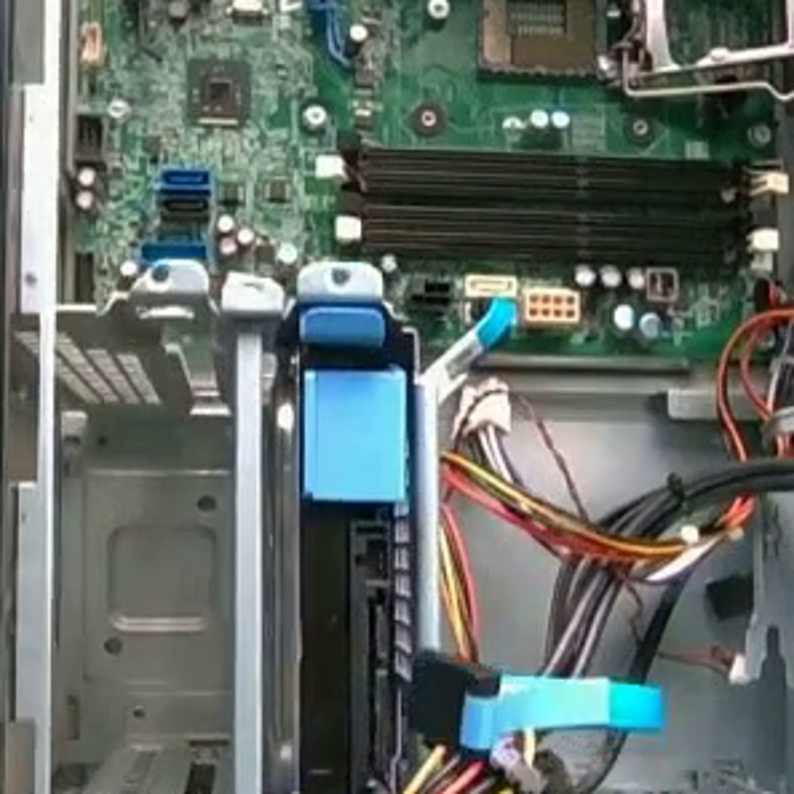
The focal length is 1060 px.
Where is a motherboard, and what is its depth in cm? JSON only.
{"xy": [372, 57], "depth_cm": 36.0}
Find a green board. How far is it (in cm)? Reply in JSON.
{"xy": [145, 65], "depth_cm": 35.3}
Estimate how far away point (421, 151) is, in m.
0.354
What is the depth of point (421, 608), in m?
0.220
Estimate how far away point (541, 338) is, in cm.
36.3
